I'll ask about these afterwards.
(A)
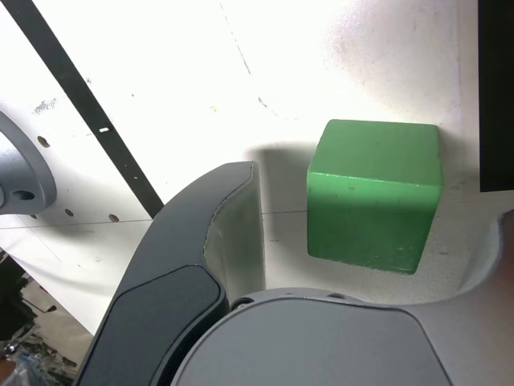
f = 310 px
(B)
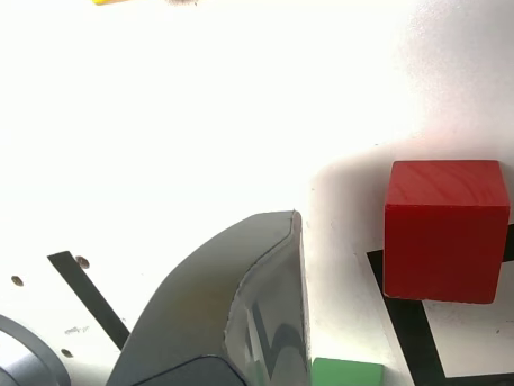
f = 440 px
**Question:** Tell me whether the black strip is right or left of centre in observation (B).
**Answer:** left

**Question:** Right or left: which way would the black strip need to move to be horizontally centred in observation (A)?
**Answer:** left

